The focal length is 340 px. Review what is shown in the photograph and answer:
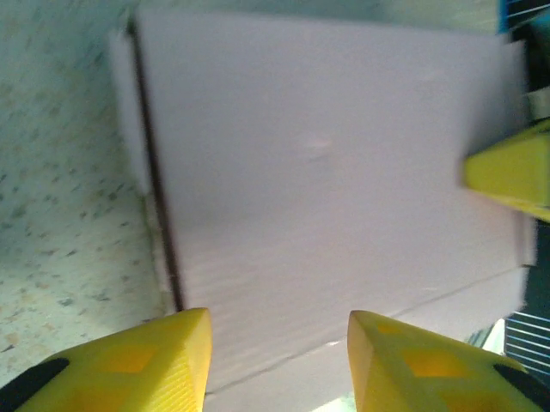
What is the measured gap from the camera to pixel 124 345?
0.231 feet

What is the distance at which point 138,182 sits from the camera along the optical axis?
0.133 m

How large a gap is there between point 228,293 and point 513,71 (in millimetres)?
202

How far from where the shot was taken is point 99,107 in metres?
0.121

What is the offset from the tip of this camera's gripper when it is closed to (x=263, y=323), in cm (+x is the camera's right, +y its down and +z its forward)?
(-0.6, 1.4, 4.3)

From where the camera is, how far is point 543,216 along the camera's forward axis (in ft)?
0.556

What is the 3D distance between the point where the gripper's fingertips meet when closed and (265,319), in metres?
0.045

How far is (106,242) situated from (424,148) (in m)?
0.148

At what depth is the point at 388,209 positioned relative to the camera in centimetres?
15.6

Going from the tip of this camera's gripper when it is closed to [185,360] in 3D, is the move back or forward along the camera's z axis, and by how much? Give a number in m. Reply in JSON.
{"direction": "back", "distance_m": 0.023}

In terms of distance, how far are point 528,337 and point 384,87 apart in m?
0.682

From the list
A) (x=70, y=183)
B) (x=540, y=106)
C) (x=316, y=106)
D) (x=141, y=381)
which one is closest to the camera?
(x=141, y=381)

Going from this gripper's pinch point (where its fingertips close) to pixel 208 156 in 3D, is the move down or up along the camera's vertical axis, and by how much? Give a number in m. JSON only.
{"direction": "up", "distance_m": 0.052}

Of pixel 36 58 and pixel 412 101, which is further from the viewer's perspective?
pixel 412 101

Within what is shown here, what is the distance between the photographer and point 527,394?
0.178 feet

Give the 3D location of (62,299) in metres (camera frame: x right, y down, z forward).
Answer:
(-0.075, 0.034, 0.117)

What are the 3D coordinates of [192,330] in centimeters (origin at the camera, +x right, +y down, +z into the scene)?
(-1.9, 2.9, 7.7)

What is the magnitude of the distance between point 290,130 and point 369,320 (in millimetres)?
80

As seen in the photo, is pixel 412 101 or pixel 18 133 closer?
pixel 18 133

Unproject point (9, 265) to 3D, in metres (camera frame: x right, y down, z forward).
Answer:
(-0.085, 0.019, 0.106)

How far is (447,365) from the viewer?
2.68 inches

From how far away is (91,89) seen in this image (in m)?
0.119

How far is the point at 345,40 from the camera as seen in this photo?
14.1 centimetres

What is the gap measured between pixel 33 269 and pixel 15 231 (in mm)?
14

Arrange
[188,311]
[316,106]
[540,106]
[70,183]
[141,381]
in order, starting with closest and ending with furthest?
1. [141,381]
2. [188,311]
3. [70,183]
4. [316,106]
5. [540,106]

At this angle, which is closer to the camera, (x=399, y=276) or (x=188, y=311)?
(x=188, y=311)
